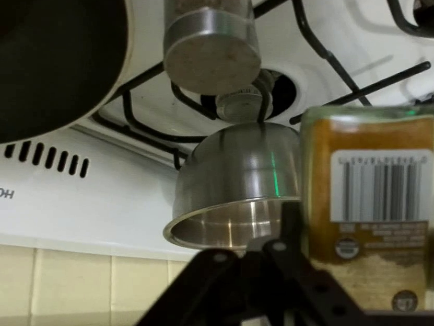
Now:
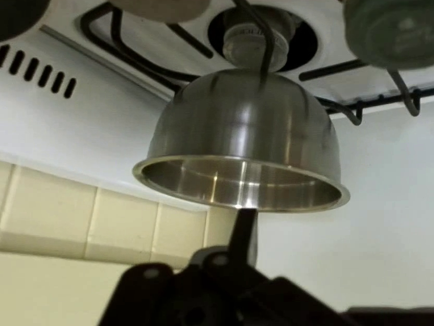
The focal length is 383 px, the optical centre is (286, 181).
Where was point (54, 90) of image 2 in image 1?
[71, 173]
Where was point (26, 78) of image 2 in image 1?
[47, 166]
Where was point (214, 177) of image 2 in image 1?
[229, 224]
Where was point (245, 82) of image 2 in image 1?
[248, 134]
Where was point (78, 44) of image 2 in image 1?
[86, 128]
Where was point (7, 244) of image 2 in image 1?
out of view
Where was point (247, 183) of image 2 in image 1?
[258, 223]
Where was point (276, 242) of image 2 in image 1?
hidden
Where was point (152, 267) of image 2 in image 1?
on the gripper
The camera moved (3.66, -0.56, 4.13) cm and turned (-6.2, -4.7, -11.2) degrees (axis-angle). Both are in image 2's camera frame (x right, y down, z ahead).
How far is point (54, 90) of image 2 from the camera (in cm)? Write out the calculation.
In image 1: (71, 173)
Lens distortion: small
Corrected for the turn = (71, 173) rotated by (6.2, 4.7, 11.2) degrees = (117, 95)
Disparity in x = 117 - 54 = 63 px
Pixels from centre = 117 - 286 = -169 px
Depth = (focal length · move right - pixels from centre · move ahead) / disparity = (383 · 3.66 - (-169) · 4.13) / 63 = (1401.78 - (-697.97)) / 63 = 2099.75 / 63 = 33.3 cm
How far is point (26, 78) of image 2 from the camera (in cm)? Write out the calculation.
In image 1: (47, 166)
Lens distortion: small
Corrected for the turn = (47, 166) rotated by (6.2, 4.7, 11.2) degrees = (96, 84)
Disparity in x = 96 - 26 = 70 px
Pixels from centre = 96 - 286 = -190 px
Depth = (focal length · move right - pixels from centre · move ahead) / disparity = (383 · 3.66 - (-190) · 4.13) / 70 = (1401.78 - (-784.7)) / 70 = 2186.48 / 70 = 31.2 cm
